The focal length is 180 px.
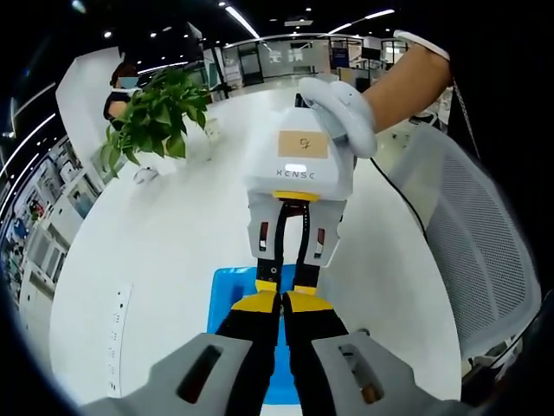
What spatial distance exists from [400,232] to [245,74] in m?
6.191

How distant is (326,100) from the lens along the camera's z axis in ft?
0.294

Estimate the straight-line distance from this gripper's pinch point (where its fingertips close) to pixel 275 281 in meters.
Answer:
0.046

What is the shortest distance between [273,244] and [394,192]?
12.43 inches

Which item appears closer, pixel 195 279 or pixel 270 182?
pixel 270 182

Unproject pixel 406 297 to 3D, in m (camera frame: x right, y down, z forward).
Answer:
(0.181, 0.129, 0.195)

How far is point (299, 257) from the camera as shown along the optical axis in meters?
0.163

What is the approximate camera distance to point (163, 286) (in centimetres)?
25.7

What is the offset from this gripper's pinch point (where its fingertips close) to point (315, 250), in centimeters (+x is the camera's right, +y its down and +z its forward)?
(2.7, -2.1, 4.1)

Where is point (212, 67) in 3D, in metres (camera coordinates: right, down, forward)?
(-0.604, -1.241, 1.169)

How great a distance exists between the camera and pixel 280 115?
97mm

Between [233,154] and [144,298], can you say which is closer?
[144,298]

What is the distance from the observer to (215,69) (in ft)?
3.961

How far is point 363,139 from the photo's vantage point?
92mm

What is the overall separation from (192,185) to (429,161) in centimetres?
58.2

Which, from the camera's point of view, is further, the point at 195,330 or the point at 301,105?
the point at 195,330

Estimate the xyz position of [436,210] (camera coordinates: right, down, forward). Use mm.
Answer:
(319, 4, 275)

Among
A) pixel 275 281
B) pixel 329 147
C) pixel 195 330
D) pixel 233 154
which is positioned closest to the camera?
pixel 329 147

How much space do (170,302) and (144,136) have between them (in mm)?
404

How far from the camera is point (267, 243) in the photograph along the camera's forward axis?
162mm

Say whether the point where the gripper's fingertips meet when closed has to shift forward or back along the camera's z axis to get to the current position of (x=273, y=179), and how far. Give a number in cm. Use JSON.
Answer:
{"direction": "back", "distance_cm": 2.1}

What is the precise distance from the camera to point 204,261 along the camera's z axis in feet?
0.951

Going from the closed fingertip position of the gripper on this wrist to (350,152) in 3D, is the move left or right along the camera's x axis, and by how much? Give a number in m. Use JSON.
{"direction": "right", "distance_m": 0.042}

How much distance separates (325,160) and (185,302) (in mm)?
288

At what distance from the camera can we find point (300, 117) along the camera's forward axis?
94 mm

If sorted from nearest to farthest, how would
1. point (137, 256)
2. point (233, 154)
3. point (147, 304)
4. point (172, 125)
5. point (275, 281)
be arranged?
1. point (275, 281)
2. point (147, 304)
3. point (137, 256)
4. point (172, 125)
5. point (233, 154)

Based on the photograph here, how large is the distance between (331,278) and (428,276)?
6.55 inches
